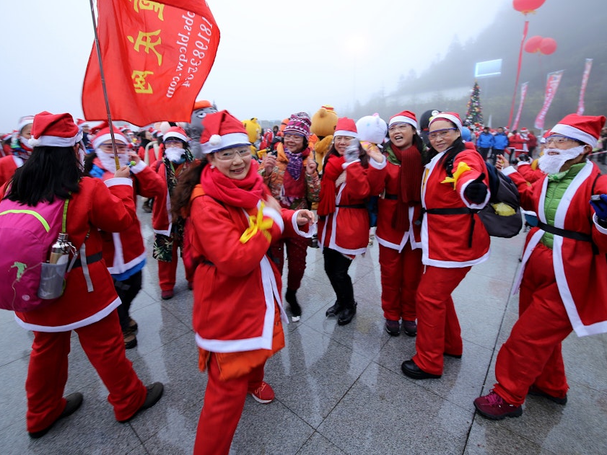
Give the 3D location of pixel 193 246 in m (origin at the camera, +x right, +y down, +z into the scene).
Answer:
(-0.57, 0.10, 1.53)

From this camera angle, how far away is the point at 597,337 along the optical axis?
2.78 m

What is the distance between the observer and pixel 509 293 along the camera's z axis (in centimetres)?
349

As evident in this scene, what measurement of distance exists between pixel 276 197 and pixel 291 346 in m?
1.41

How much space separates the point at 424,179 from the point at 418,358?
141 cm

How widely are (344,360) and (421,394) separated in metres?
0.63

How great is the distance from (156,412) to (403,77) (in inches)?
2492

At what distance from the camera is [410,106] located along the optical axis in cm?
3551

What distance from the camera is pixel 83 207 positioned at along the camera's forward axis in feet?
5.21

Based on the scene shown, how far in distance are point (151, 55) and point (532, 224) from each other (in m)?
3.28

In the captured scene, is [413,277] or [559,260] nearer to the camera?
[559,260]

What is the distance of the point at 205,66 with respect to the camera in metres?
2.29

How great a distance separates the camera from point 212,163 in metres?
1.56

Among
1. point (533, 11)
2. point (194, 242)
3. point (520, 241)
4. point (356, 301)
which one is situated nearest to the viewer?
point (194, 242)

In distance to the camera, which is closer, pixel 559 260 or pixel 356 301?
pixel 559 260

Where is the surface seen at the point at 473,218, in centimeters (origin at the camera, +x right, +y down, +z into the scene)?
(122, -6, 211)

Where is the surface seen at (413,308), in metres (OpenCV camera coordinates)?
(1.06, 0.79, 2.84)

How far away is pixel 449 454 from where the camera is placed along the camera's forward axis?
69.3 inches

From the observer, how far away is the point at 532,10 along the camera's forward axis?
14126 mm

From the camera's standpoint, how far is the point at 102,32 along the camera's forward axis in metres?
2.06

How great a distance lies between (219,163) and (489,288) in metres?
3.63

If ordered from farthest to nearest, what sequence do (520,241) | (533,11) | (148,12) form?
(533,11)
(520,241)
(148,12)

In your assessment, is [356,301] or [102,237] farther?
[356,301]
